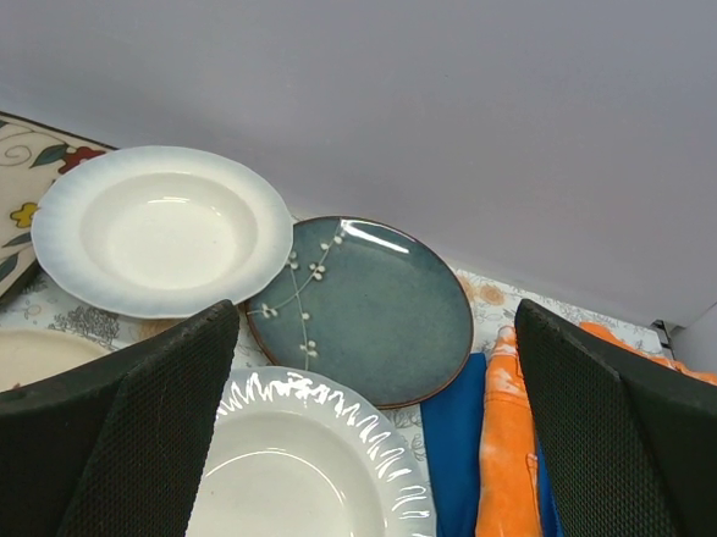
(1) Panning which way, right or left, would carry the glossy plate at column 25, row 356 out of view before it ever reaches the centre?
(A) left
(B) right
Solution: (B) right
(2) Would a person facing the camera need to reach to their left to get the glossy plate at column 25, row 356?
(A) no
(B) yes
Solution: (A) no
